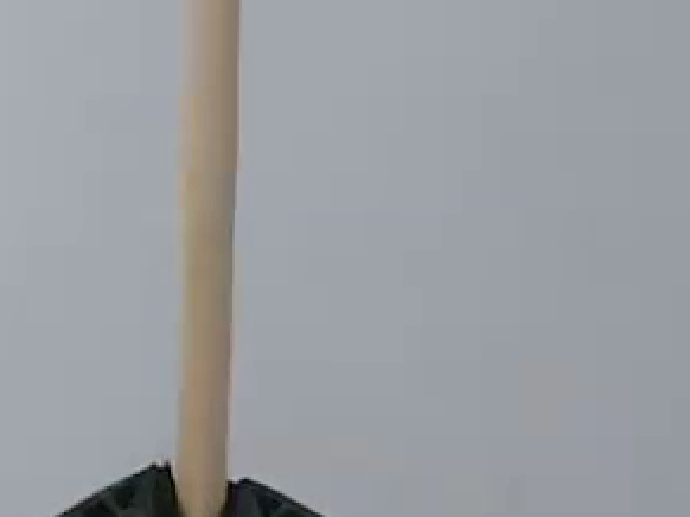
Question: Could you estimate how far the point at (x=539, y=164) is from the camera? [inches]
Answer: Maybe 17.4 in.

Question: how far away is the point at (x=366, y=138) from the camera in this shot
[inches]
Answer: Around 18.9 in.

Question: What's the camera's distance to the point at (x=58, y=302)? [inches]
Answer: Around 21.8 in.

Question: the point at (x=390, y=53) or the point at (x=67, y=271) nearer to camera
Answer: the point at (x=390, y=53)

